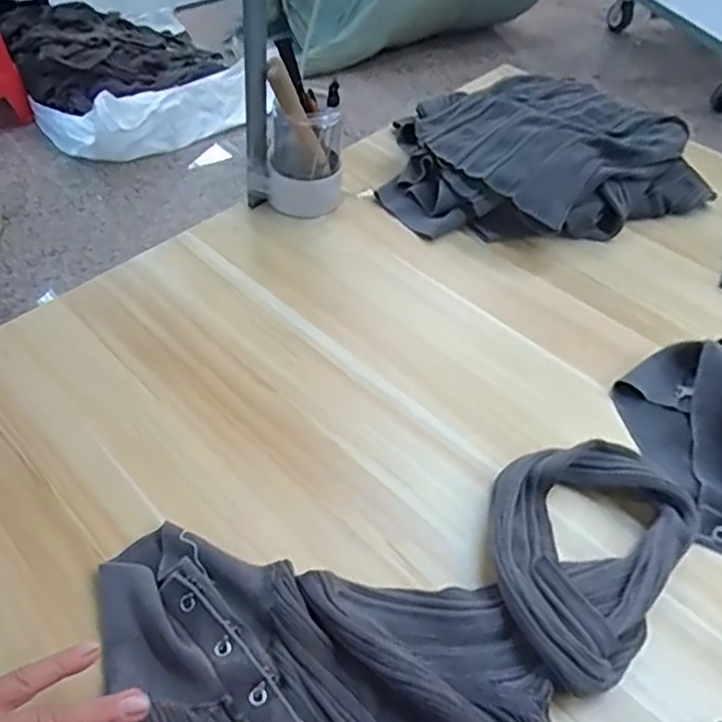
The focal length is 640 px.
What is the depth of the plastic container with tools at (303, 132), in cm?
67.5
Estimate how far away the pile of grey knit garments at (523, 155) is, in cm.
72.2
